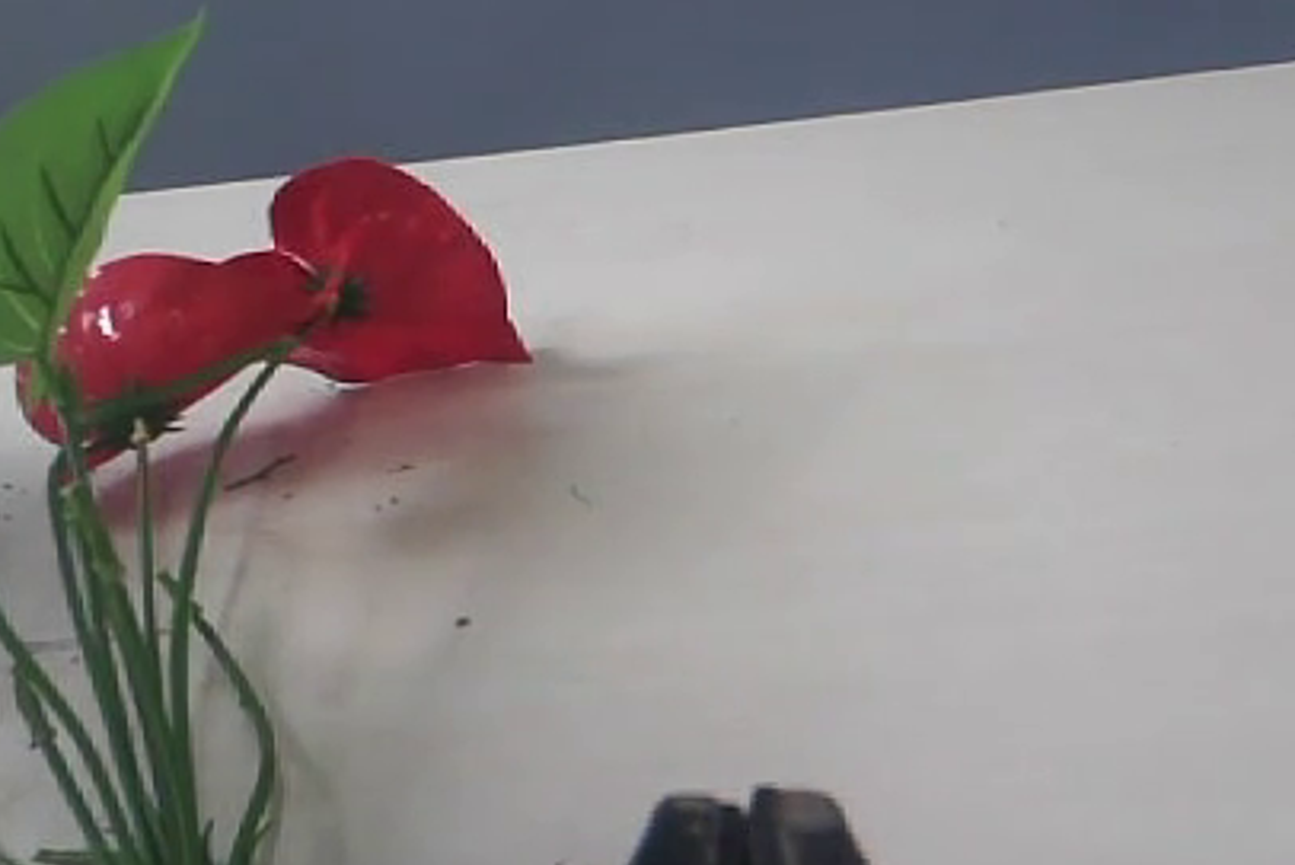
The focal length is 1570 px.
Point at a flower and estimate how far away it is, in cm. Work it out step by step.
Pixel: (409, 279)
Edge pixels: (379, 160), (412, 371)
Size in pixels = sqrt((412 - 379)^2 + (371 - 160)^2) = 214 px
Real size ≈ 6.9 cm
Distance from the camera = focal length * real size / size in pixels = 1570 * 6.9 / 214 = 50.6 cm
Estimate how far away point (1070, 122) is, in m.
0.649
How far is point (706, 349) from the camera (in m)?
0.527
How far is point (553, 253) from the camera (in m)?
0.594
